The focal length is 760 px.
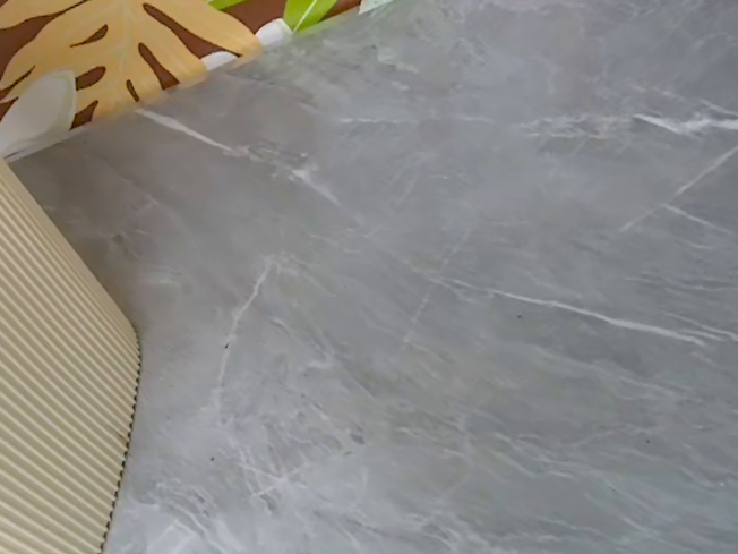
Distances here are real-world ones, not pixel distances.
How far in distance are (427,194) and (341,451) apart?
0.462ft

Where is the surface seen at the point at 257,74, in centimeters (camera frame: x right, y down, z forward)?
(-8.0, -13.1, 53.1)

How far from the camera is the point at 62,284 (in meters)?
0.352

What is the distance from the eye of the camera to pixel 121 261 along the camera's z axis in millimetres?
476

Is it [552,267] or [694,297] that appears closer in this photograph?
[694,297]

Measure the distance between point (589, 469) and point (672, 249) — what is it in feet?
0.330

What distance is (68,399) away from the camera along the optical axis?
347 mm

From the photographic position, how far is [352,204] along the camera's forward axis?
44.5 cm

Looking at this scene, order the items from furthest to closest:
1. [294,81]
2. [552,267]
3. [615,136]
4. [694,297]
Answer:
[294,81] → [615,136] → [552,267] → [694,297]

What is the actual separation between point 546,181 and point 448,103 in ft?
0.254

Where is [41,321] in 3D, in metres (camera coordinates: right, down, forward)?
(-0.152, 0.019, 0.330)

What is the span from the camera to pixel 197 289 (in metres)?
0.444

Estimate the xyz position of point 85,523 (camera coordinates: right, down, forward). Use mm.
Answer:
(-139, 115, 355)

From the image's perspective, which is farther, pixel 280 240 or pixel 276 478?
pixel 280 240

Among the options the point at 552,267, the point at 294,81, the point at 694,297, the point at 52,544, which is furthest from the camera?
the point at 294,81

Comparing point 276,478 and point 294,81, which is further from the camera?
point 294,81

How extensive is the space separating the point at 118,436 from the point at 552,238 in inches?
9.19

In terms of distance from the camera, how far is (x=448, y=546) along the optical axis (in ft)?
1.097

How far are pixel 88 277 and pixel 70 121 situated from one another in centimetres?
25.2

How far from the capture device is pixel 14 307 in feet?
1.010

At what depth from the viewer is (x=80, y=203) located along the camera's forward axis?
517 mm

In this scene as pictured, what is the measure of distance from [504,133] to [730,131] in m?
0.095

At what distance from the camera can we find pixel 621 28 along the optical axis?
1.494 feet
